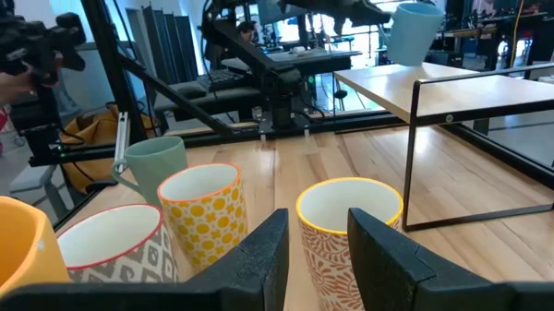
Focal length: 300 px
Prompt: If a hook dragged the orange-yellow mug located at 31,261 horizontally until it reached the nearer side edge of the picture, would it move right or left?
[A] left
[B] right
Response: A

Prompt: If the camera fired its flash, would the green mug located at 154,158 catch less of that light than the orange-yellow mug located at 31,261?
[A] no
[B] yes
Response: B

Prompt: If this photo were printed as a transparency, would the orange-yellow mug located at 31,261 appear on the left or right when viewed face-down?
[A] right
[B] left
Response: A

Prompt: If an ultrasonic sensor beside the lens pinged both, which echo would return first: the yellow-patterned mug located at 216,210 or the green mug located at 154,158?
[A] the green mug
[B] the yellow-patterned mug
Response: B

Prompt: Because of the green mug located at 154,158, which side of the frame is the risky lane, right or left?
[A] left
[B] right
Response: A

